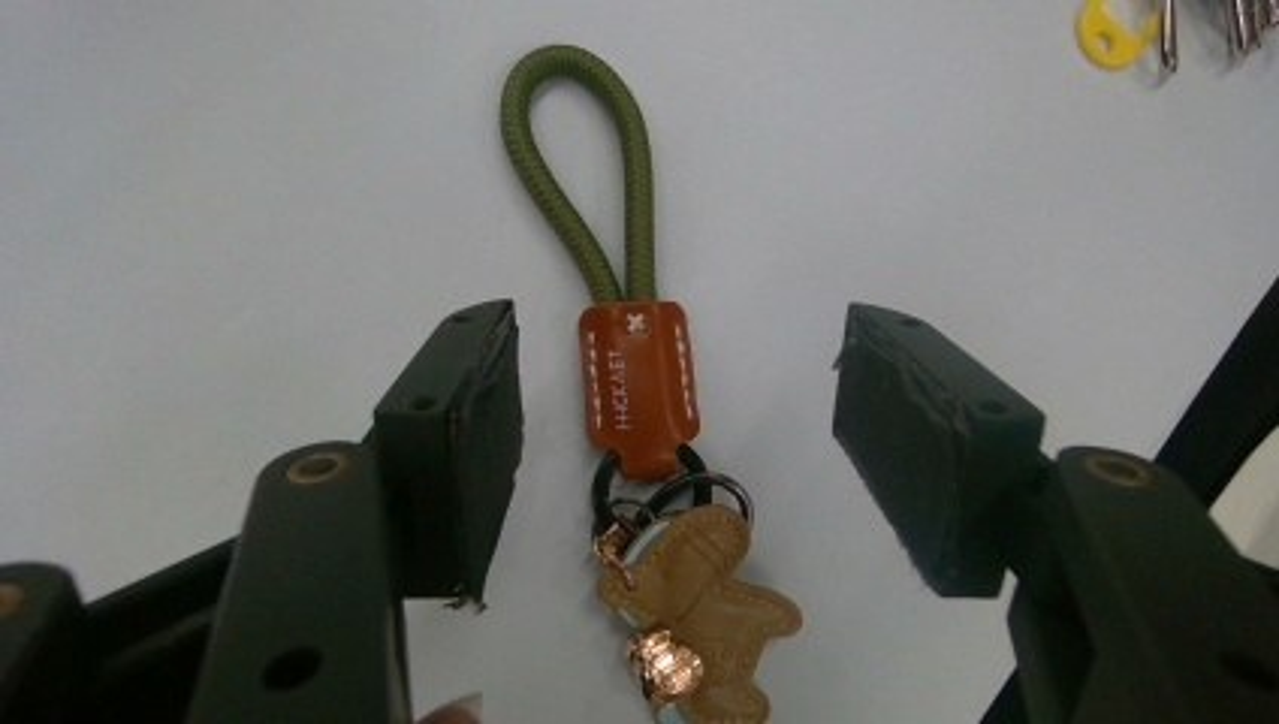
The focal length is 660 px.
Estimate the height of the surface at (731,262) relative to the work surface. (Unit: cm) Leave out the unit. 0.0
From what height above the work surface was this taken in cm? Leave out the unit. 15.5
